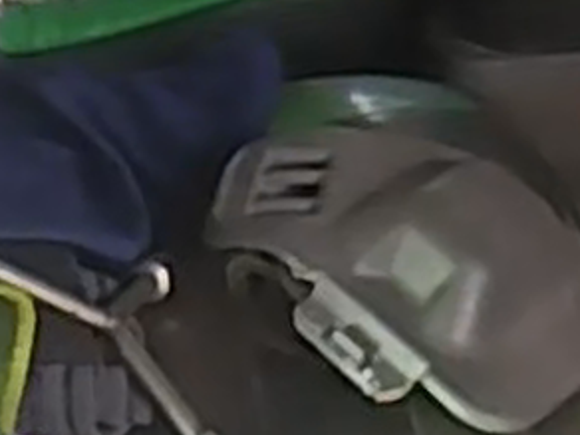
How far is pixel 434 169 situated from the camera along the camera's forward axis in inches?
24.36

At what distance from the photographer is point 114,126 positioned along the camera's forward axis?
731 millimetres

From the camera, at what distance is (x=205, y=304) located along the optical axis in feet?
2.135

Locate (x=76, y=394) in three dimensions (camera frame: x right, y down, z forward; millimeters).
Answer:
(-78, 65, 565)

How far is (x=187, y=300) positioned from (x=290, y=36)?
293 millimetres

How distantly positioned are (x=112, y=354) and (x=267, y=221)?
0.079m

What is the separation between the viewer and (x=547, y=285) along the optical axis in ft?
1.928

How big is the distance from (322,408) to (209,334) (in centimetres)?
7.0

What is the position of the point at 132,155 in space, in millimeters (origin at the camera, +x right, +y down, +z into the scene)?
(-73, -28, 713)

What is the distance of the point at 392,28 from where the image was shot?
2.999ft

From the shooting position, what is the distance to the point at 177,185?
706 millimetres

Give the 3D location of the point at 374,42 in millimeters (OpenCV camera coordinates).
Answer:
(49, -102, 913)

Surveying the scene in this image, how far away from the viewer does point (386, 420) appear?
1.886ft

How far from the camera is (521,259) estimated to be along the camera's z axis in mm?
582

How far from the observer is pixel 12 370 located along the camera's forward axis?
0.549 metres
